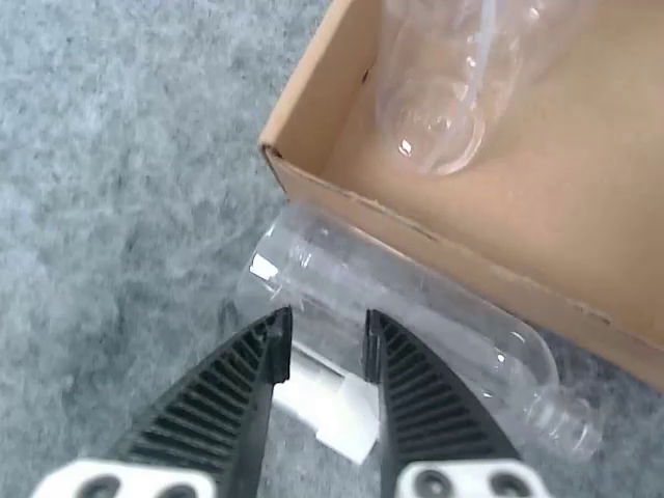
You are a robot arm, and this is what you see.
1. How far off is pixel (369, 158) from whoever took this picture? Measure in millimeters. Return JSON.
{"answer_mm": 193}
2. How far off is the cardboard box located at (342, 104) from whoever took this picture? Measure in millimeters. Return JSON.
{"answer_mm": 184}
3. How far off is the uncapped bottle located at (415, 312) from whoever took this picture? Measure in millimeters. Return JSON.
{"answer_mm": 171}
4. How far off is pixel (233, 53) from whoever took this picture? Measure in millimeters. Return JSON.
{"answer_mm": 202}
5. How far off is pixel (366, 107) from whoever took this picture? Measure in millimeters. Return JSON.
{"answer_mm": 198}
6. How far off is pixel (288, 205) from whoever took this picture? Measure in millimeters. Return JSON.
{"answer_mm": 182}
